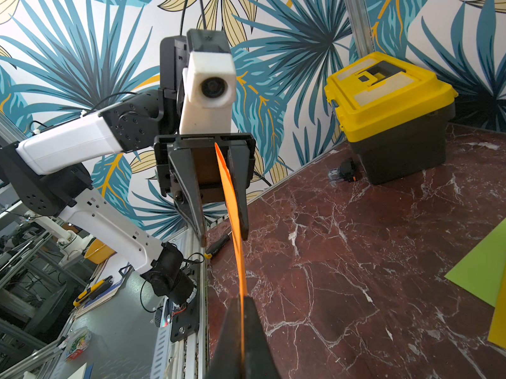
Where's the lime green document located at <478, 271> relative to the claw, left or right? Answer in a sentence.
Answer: The lime green document located at <478, 271> lies to the gripper's right.
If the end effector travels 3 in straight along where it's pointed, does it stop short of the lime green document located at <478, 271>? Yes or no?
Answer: Yes
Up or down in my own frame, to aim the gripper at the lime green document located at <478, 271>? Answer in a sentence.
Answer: In the tool frame, pointing straight at the lime green document located at <478, 271> requires the gripper to move down.
